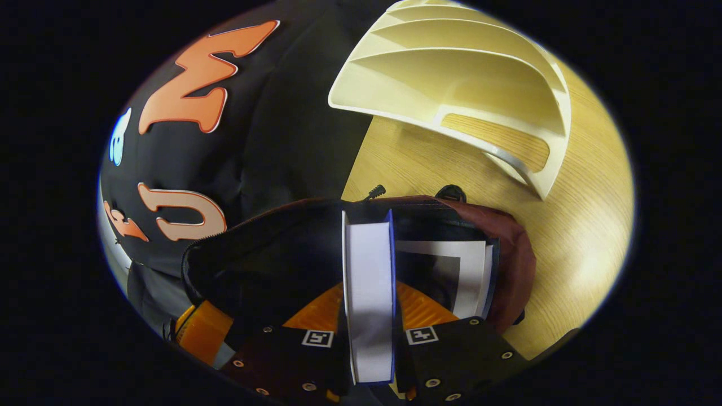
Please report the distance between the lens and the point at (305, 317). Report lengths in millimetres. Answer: 83 millimetres
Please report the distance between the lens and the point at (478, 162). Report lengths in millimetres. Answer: 203 millimetres
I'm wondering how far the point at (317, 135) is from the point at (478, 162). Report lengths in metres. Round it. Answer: 0.38 metres
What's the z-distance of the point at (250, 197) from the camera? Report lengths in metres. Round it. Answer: 0.43 metres
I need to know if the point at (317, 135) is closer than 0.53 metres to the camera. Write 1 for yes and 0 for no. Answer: 1
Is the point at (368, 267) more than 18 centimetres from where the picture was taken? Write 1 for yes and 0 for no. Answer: 0
